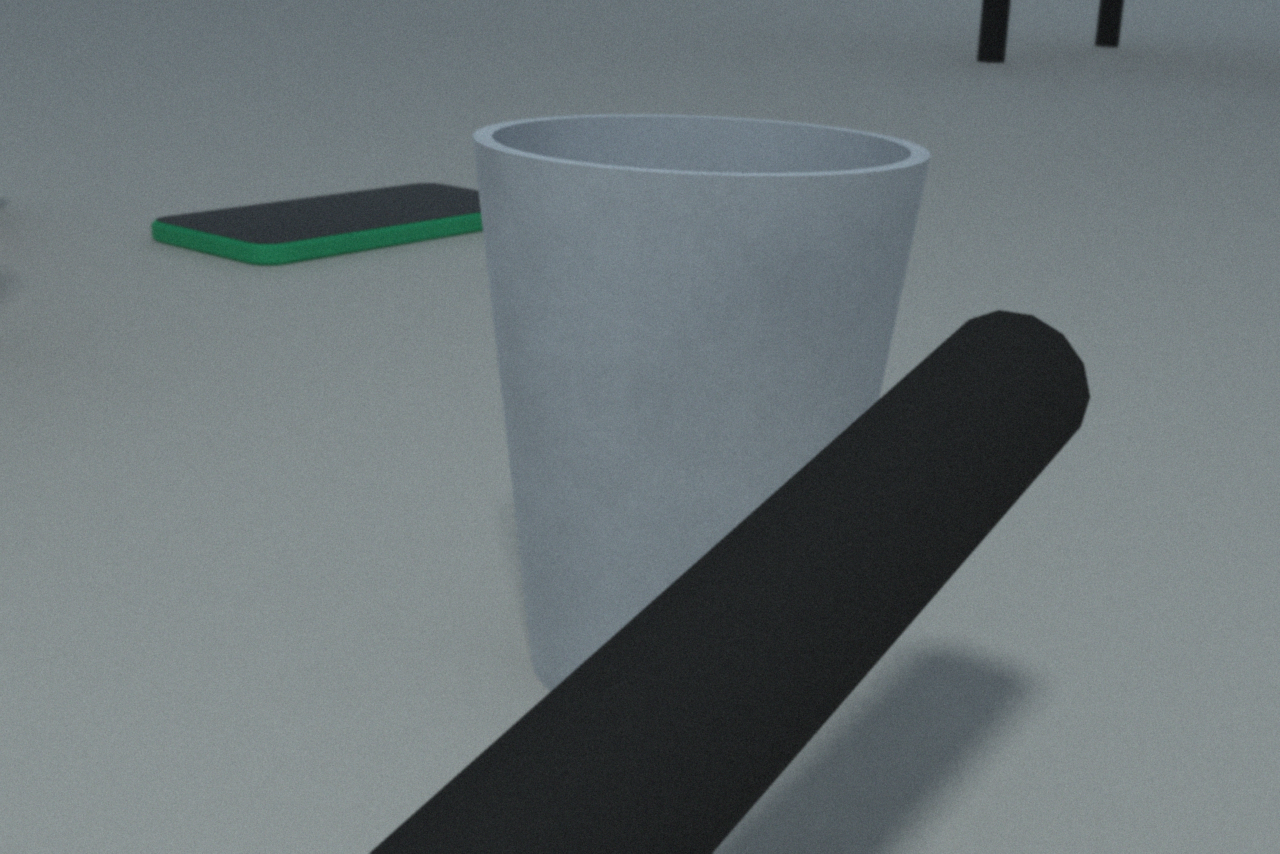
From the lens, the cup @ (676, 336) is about 0.240 metres away.
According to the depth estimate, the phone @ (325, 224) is 0.636 metres from the camera.
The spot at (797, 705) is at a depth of 0.163 metres.
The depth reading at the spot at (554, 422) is 0.254 metres.
